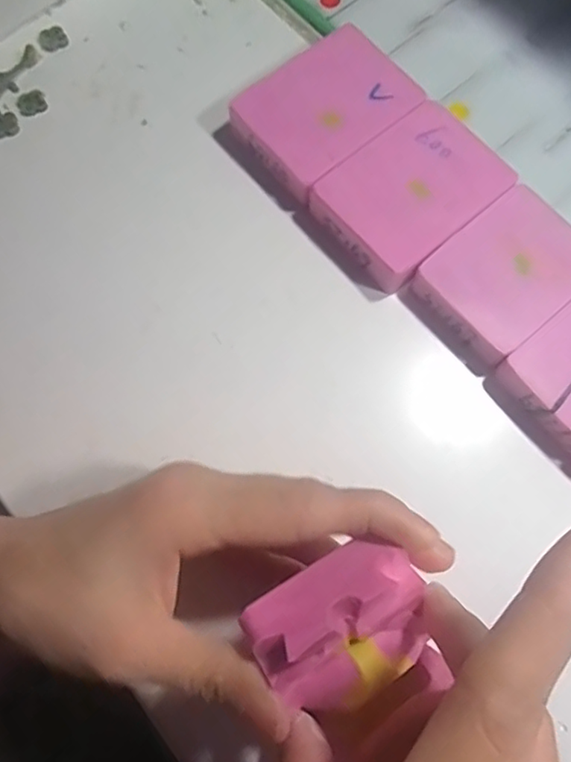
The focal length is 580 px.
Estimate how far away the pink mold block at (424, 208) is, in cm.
26.6
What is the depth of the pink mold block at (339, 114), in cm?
27.7
